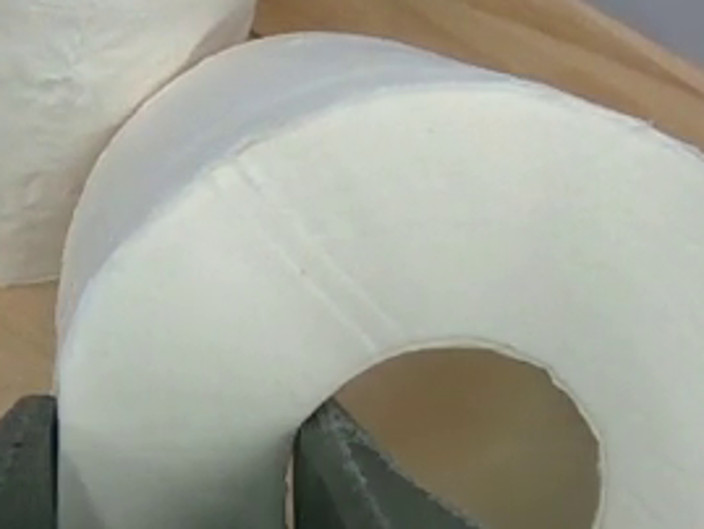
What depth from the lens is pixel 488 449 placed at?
0.493 feet

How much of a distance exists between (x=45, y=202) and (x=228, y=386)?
0.374 ft

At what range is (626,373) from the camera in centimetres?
13.8

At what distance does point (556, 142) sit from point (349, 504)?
0.048 metres

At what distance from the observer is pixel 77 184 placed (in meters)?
0.228

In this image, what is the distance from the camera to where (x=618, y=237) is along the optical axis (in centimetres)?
13.2

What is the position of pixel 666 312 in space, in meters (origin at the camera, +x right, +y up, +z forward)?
(0.035, -0.006, 0.136)

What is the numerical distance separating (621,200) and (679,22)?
1.156ft

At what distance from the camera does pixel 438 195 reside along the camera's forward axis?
127mm

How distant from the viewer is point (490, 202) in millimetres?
128

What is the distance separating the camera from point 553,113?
127 millimetres

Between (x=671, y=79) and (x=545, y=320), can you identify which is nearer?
(x=545, y=320)

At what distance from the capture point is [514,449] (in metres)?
0.149

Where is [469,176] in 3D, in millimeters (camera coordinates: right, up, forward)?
(12, 10, 127)

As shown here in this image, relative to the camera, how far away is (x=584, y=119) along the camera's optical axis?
0.128 meters

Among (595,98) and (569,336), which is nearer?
(569,336)

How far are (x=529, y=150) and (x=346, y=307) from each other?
0.026m

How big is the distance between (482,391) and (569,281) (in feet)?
0.069

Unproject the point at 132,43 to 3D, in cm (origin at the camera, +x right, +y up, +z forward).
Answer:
(-4.0, 4.0, 20.3)

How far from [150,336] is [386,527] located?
1.64 inches
